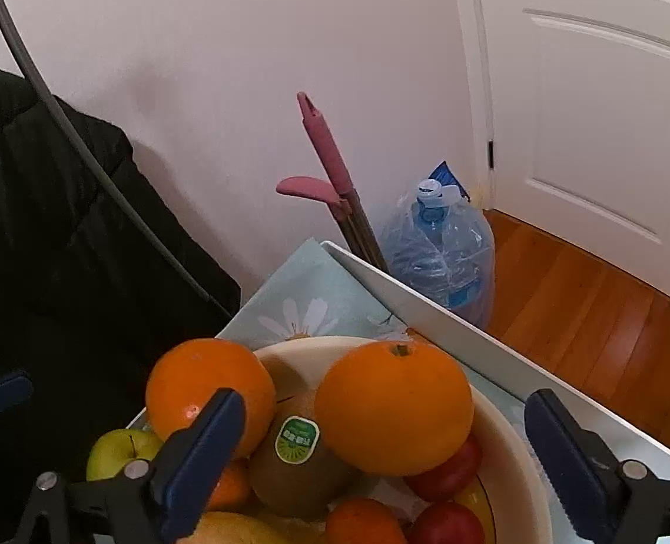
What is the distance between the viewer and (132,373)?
39.9 centimetres

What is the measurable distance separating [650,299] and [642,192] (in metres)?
0.37

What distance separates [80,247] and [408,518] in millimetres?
431

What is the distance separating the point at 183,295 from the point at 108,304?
0.11 metres

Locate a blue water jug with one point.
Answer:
[440,257]

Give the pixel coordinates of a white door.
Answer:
(616,69)

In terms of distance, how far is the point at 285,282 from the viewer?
197 mm

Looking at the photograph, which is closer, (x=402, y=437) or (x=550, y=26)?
(x=402, y=437)

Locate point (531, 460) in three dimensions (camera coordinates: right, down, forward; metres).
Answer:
(0.073, 0.072, 0.109)

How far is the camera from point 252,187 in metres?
0.68

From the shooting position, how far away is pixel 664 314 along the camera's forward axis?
0.77 meters

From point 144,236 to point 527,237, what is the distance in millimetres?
1159

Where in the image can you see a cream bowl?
(522, 458)

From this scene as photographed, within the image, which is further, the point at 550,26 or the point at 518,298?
the point at 518,298

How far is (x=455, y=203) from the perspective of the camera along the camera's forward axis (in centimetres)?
73.0

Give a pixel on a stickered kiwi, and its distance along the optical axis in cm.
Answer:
[298,458], 13.3 cm

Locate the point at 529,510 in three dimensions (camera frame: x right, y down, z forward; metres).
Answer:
(0.070, 0.090, 0.099)

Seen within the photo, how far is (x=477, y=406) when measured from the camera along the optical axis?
13.1 centimetres

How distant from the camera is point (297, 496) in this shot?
0.13m

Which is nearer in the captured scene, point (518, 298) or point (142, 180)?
point (142, 180)

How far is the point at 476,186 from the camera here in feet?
3.95
